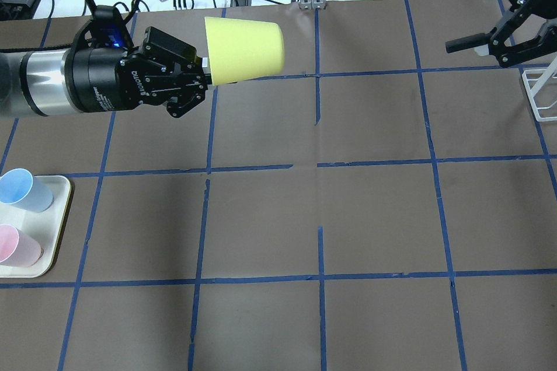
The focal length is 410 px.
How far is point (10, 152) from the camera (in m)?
0.94
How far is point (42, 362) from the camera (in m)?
0.75
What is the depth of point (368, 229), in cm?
82.1
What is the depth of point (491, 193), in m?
0.84
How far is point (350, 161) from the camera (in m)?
0.88
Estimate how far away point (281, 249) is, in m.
0.81
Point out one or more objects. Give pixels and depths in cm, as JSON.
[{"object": "pink cup", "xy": [2, 244], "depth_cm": 80.7}]
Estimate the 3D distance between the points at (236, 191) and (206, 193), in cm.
6.2
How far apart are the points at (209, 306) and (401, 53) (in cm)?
71.5
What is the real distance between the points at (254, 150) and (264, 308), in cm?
33.7
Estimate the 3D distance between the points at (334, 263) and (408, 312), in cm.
16.1
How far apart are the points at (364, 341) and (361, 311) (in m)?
0.05
